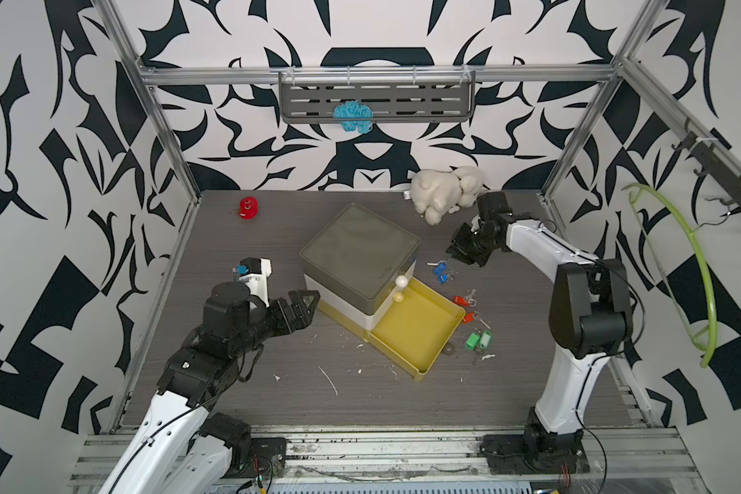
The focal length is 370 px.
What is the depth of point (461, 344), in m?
0.909
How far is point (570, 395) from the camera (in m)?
0.601
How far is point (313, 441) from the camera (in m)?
0.781
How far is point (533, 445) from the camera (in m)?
0.674
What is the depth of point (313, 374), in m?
0.862
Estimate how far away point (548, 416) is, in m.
0.643
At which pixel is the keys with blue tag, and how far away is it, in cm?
(439, 267), 104.9 cm
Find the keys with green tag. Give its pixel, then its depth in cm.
(474, 338), 91.4 cm
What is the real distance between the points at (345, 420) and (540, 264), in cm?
50.8
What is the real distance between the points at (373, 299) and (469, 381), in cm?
32.6
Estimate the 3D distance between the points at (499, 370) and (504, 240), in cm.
33.9
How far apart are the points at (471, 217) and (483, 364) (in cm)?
46.7
